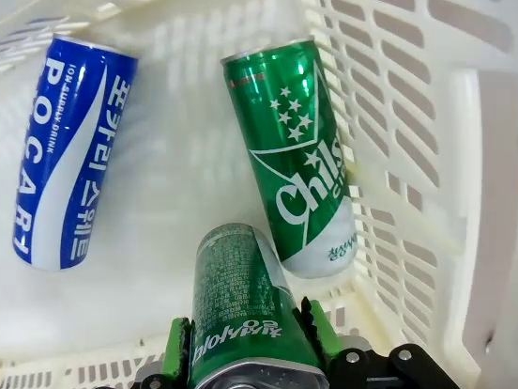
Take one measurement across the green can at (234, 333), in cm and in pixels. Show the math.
Physical size ≈ 4.2 cm
Edges: (192, 333), (304, 333)
Apparent size = 304 - 192 = 112 px
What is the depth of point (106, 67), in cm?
14.4
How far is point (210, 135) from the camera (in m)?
0.20
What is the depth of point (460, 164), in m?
0.08
